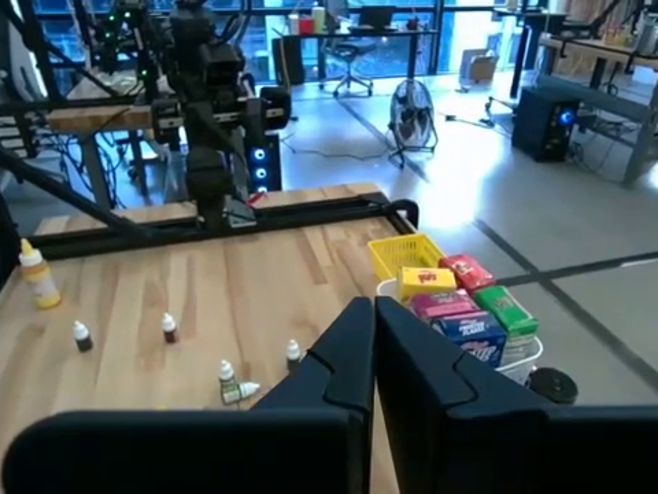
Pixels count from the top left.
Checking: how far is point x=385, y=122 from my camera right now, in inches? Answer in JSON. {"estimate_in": 168.4}
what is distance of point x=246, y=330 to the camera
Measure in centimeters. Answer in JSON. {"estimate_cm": 67.0}
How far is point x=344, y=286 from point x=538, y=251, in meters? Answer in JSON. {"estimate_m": 1.943}
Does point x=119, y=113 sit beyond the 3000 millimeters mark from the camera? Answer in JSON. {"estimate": false}
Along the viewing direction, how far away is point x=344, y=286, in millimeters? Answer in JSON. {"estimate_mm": 761}
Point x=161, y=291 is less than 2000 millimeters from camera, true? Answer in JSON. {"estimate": true}
